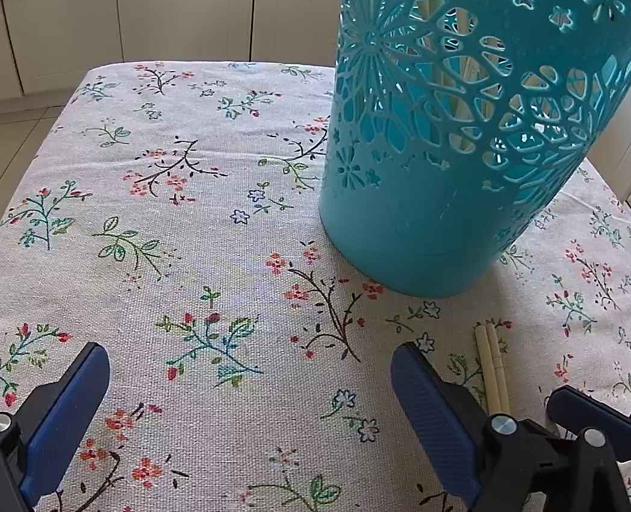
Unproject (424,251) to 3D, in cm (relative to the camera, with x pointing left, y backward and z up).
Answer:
(-4.4, -14.5, 0.2)

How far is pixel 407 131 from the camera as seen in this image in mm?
112

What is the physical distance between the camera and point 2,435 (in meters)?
0.050

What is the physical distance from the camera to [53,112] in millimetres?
899

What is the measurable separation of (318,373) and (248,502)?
0.181ft

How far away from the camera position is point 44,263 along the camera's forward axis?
0.135m

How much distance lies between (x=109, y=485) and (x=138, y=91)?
10.01 inches

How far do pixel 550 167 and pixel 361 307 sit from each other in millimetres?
97

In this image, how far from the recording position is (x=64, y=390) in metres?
0.074

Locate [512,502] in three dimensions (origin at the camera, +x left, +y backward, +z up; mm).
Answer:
(-41, -53, -47)

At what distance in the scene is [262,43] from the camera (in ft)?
2.987

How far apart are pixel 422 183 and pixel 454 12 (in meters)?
0.059

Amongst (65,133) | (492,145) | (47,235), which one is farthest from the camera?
(65,133)

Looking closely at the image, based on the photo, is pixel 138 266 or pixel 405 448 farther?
pixel 138 266

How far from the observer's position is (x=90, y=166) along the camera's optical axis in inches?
6.98

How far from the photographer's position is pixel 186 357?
0.425ft

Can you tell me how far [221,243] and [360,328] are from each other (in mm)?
73

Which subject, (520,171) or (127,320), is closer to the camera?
(520,171)

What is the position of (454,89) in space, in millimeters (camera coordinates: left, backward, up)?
(-41, -92, 46)

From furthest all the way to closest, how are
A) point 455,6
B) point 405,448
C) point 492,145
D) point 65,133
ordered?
point 65,133 > point 405,448 > point 492,145 > point 455,6

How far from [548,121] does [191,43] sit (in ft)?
3.398

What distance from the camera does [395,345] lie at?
0.152 metres

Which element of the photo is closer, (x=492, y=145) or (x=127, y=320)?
(x=492, y=145)
